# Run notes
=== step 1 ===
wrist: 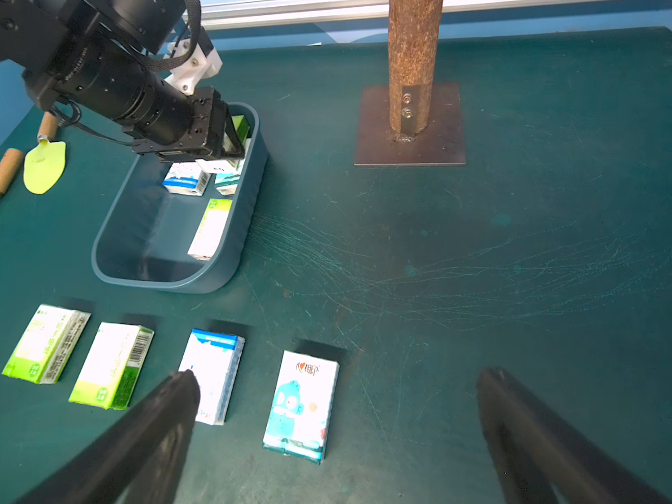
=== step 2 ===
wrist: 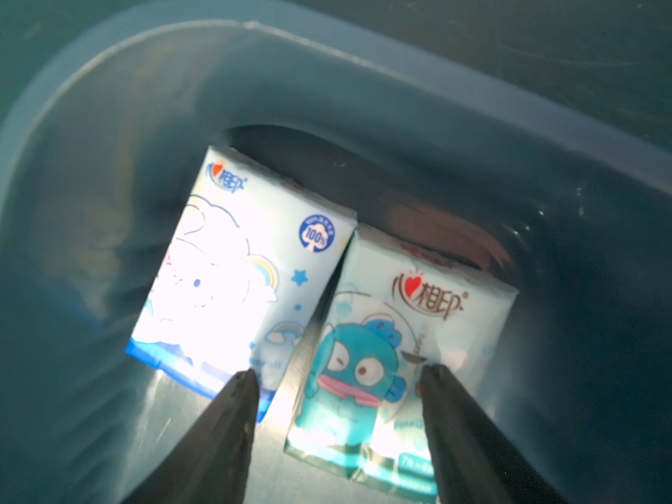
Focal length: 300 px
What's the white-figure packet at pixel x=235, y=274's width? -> 0.045 m
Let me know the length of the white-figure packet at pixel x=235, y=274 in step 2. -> 0.066 m
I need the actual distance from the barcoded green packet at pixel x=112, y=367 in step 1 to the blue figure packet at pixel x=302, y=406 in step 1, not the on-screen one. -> 0.211 m
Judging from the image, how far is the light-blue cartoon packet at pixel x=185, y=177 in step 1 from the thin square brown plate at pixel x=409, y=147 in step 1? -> 0.316 m
